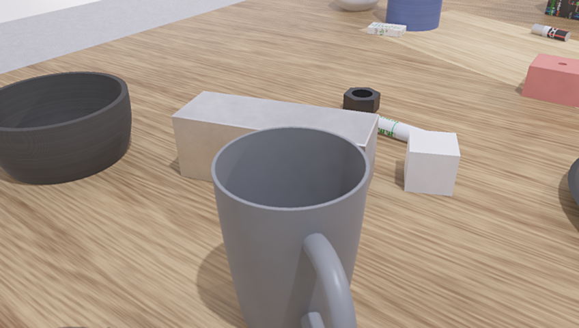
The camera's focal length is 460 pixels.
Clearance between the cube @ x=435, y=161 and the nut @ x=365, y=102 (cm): 9.5
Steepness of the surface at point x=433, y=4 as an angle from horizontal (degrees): 90
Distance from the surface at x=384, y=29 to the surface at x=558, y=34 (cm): 23.7
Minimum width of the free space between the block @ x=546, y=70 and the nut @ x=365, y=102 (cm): 15.7
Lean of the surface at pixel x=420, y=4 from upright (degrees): 0
